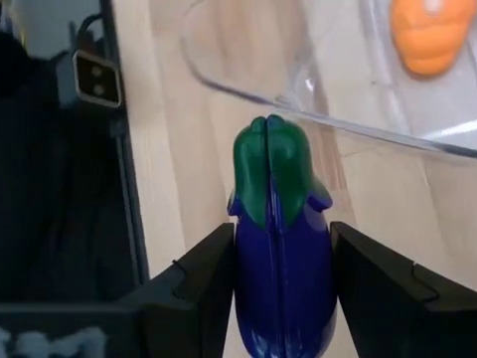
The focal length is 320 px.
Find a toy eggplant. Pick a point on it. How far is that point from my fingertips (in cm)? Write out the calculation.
Where the fingertips would meet: at (282, 235), depth: about 10.9 cm
Toy eggplant: at (279, 199), depth: about 8.2 cm
Ahead = object depth - fingertip depth = 8.2 - 10.9 = -2.7 cm
Right of the fingertips: about -0.3 cm
Down from the fingertips: about -1.4 cm
Total distance = sqrt(ahead^2 + right^2 + down^2) = sqrt((-2.7)^2 + (-0.3)^2 + (-1.4)^2) = 3.1 cm
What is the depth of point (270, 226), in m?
0.082
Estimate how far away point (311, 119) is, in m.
0.228
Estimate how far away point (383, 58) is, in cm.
20.9
